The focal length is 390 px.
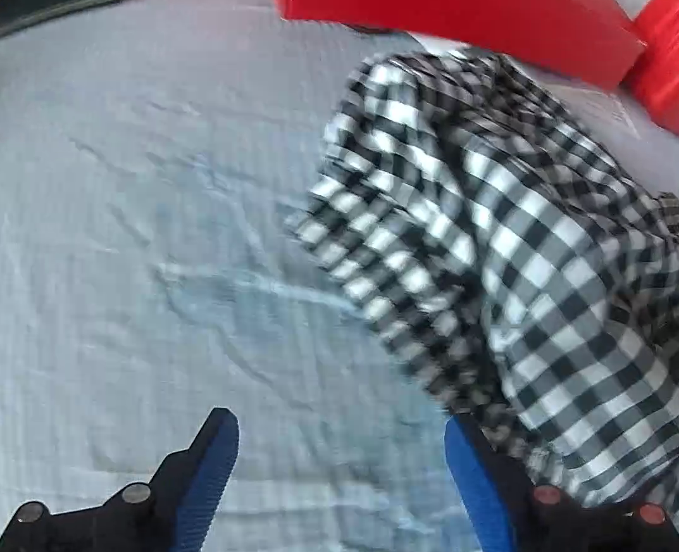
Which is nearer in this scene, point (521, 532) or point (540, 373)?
point (521, 532)

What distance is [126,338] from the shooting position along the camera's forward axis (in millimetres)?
183

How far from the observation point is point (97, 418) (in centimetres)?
16.4

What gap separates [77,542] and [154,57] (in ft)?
1.148

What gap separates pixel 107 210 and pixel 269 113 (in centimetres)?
12.9

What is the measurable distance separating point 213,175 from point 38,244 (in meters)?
0.128

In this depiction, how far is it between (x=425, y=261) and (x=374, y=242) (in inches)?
1.14

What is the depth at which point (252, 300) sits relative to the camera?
20.2 centimetres

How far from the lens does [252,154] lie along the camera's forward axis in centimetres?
24.2

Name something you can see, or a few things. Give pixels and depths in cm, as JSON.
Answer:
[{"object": "bed", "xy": [53, 268], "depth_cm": 19.2}]

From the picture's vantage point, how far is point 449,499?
0.174 m

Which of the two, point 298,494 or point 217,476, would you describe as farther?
point 298,494

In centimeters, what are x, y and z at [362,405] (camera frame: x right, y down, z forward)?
(1.2, 6.5, 18.9)

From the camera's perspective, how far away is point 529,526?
65mm

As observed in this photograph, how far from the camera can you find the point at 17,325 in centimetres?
17.5

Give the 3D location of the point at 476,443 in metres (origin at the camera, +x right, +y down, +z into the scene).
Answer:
(0.039, 0.046, 0.097)

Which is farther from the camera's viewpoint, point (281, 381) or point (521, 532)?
point (281, 381)

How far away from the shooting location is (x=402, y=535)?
0.539 feet
